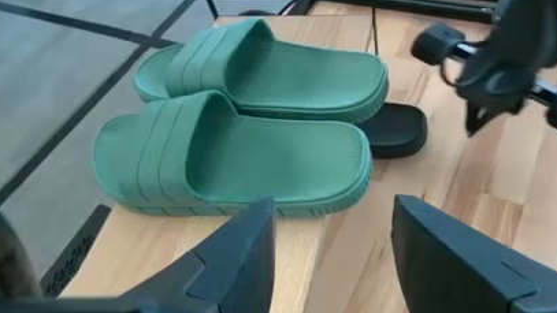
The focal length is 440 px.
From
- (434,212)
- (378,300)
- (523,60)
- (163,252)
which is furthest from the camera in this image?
(378,300)

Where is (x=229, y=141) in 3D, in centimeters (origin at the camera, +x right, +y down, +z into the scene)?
(-4.3, -1.4, 39.4)

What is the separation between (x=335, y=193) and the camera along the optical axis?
0.34 meters

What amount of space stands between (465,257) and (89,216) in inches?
73.31

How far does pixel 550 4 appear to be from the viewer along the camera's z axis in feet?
1.01

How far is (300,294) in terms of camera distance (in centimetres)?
32.9

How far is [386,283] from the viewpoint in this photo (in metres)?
0.47

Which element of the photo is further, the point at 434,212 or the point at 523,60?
the point at 523,60

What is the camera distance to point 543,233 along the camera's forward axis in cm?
46.0

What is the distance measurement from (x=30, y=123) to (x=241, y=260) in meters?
2.44

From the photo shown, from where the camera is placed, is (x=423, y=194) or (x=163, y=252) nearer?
(x=163, y=252)

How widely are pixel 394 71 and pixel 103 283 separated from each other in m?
0.48

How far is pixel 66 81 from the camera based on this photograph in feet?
7.70

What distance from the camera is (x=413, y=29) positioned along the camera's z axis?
0.70m

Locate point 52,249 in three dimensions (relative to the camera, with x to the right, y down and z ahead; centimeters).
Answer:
(-84.6, 34.8, 170.5)

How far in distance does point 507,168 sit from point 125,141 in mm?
425

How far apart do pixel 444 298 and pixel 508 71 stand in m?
0.37

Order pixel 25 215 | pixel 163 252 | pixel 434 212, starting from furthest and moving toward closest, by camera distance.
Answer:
pixel 25 215
pixel 163 252
pixel 434 212

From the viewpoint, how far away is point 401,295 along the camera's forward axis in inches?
18.01

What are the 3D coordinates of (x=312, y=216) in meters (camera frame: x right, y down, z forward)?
(0.028, 0.048, 0.356)

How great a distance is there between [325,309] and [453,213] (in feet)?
0.59

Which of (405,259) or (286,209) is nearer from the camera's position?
(405,259)

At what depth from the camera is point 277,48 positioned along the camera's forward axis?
18.01 inches
